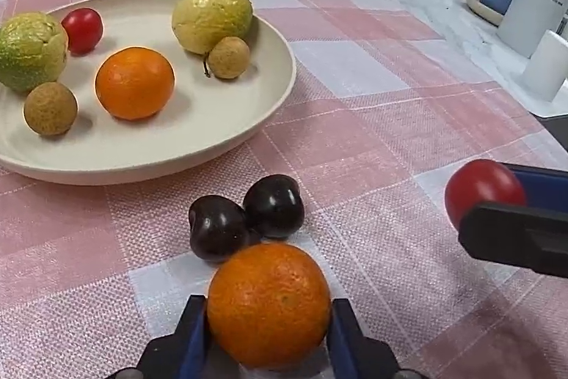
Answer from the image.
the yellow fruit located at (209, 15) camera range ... 23.4cm
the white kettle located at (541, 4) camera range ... 70.2cm
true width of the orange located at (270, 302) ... 3.9cm
